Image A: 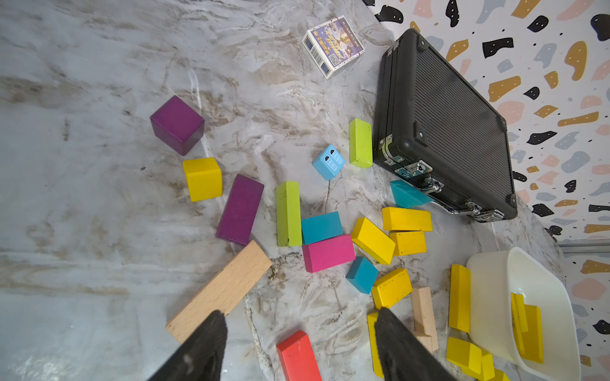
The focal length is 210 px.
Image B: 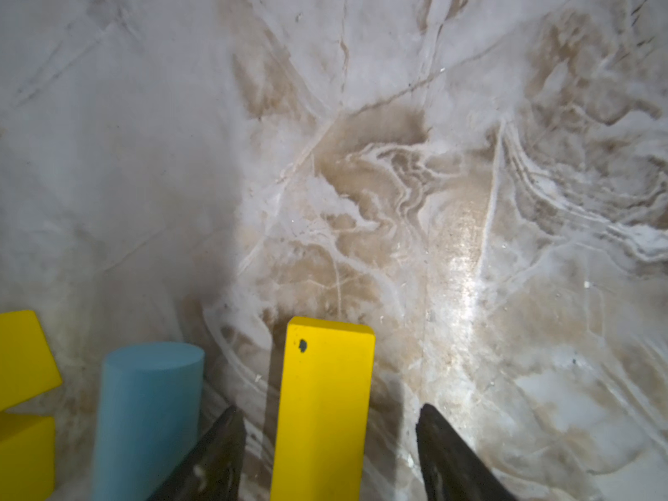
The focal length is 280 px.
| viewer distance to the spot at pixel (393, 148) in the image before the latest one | 11.0 inches |
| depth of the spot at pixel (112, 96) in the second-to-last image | 7.2 inches |
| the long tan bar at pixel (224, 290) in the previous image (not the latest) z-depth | 7.1 inches |
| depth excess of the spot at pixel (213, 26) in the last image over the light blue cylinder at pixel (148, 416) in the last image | 1.2 inches |
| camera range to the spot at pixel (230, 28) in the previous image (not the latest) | 9.9 inches |
